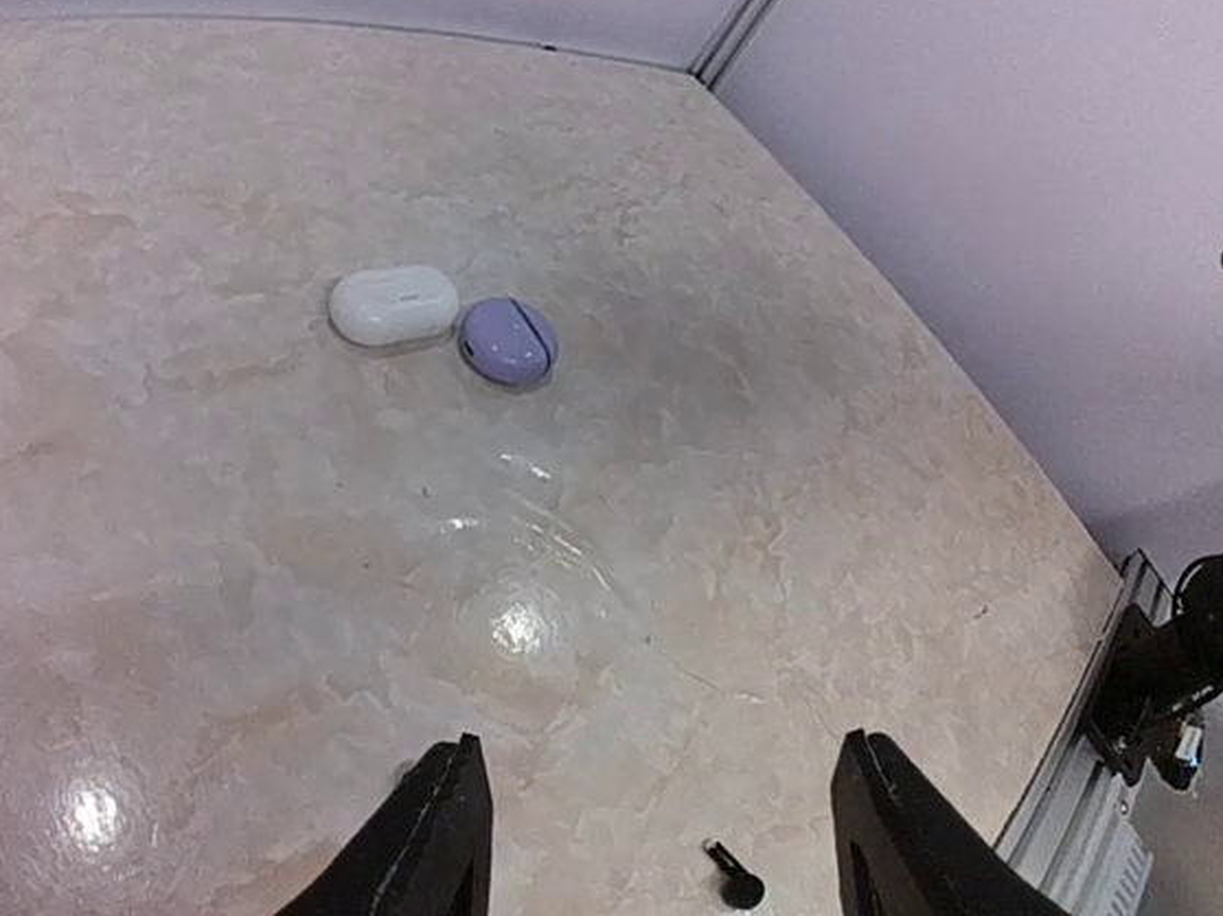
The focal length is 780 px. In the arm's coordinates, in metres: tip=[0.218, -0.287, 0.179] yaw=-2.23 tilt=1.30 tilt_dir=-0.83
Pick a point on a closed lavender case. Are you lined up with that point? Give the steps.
Closed lavender case: at (507, 336)
Where the gripper would land if lowered vertically: (373, 895)
Error right in the image ≈ 0.012 m
Error up in the image ≈ 0.252 m
Image right, in the arm's axes = (cos(yaw), sin(yaw)) = (cos(-2.23), sin(-2.23)) = (-0.612, -0.790)
Image up, in the arm's axes = (-sin(yaw), cos(yaw)) = (0.790, -0.612)
Move = error right · image right + error up · image up = 0.012 · (-0.612, -0.790) + 0.252 · (0.790, -0.612) = (0.192, -0.164) m
Target = tip + move = (0.218, -0.287) + (0.192, -0.164) = (0.410, -0.451) m
Distance to move = √(0.192² + (-0.164)²) = 0.253 m
Lined up (within 0.02 m)? 0.253 ≥ 0.02, so no
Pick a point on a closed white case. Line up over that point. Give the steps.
Closed white case: at (393, 303)
Where the gripper would land if lowered vertically: (373, 895)
Error right in the image ≈ -0.046 m, ignoring height (the point only appears right of the landing spot because of the viewpoint)
Error up in the image ≈ 0.243 m
Image right, in the arm's axes = (cos(yaw), sin(yaw)) = (cos(-2.23), sin(-2.23)) = (-0.612, -0.790)
Image up, in the arm's axes = (-sin(yaw), cos(yaw)) = (0.790, -0.612)
Move = error right · image right + error up · image up = -0.046 · (-0.612, -0.790) + 0.243 · (0.790, -0.612) = (0.220, -0.112) m
Target = tip + move = (0.218, -0.287) + (0.220, -0.112) = (0.438, -0.399) m
Distance to move = √(0.220² + (-0.112)²) = 0.247 m
Lined up before the move (within 0.02 m)? 0.247 ≥ 0.02, so no
